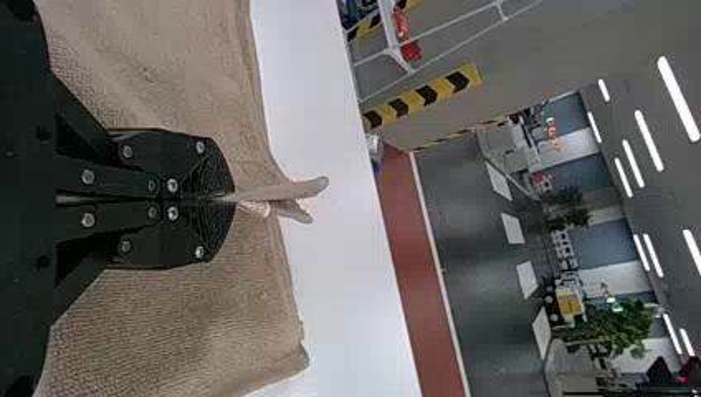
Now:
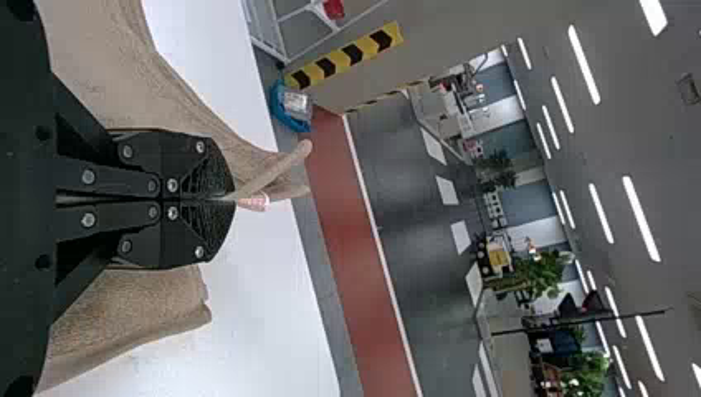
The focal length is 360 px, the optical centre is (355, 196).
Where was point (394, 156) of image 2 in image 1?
[459, 192]
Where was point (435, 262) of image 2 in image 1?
[500, 307]
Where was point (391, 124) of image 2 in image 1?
[456, 160]
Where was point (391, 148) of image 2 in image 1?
[456, 184]
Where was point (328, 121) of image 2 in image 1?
[395, 159]
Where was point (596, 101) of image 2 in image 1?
[693, 139]
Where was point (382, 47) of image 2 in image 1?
[458, 88]
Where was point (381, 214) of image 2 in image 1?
[446, 254]
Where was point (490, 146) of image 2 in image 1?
[559, 181]
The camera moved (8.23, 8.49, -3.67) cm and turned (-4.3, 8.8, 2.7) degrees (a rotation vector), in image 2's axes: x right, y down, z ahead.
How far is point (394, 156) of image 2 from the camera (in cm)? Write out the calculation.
Match in image 1: (459, 192)
Lens distortion: small
Corrected for the turn = (459, 192) rotated by (4.3, -8.8, -2.7) degrees = (401, 162)
Parallax in x = 401 − 394 = 7 px, too small to triangulate
Depth by eye ≈ 442.4 cm
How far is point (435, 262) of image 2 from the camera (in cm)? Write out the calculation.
Match in image 1: (500, 307)
Lens distortion: small
Corrected for the turn = (500, 307) rotated by (4.3, -8.8, -2.7) degrees = (441, 268)
Parallax in x = 441 − 435 = 6 px, too small to triangulate
Depth by eye ≈ 476.5 cm
